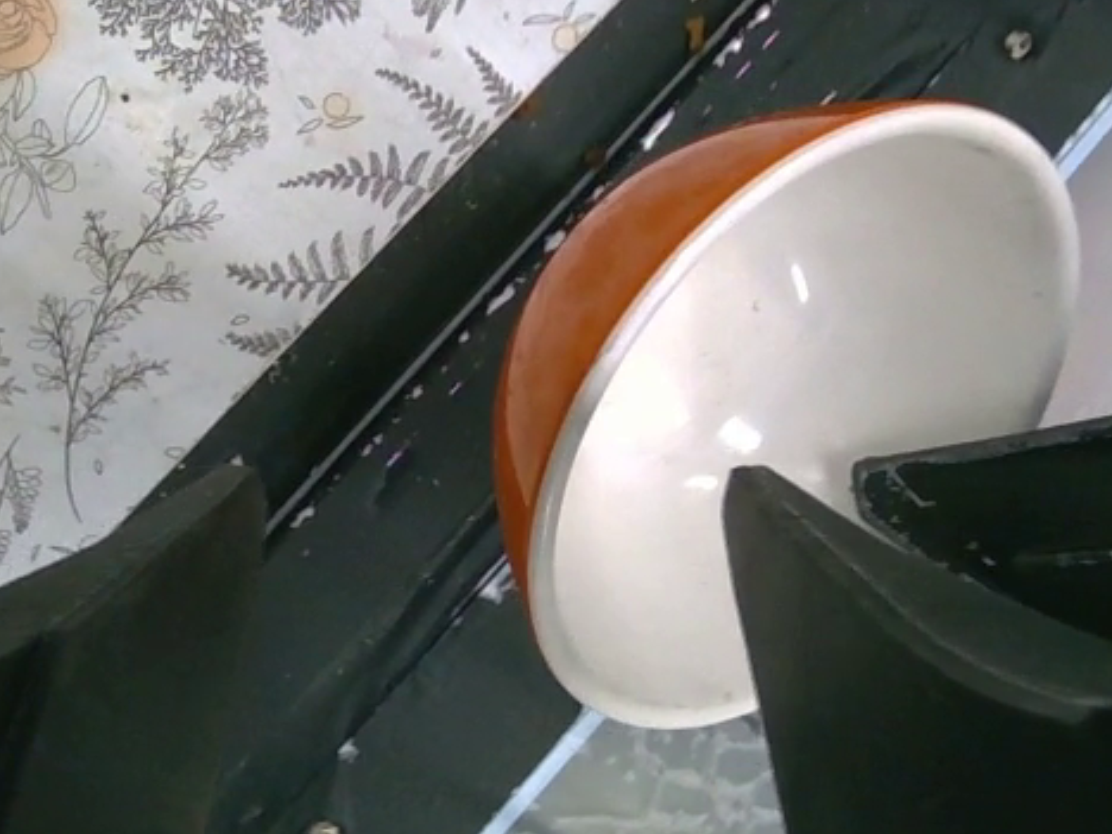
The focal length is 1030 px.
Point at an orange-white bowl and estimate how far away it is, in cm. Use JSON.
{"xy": [799, 312], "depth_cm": 19.9}
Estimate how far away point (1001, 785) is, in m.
0.069
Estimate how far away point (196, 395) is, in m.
0.296
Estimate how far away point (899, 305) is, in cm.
19.5
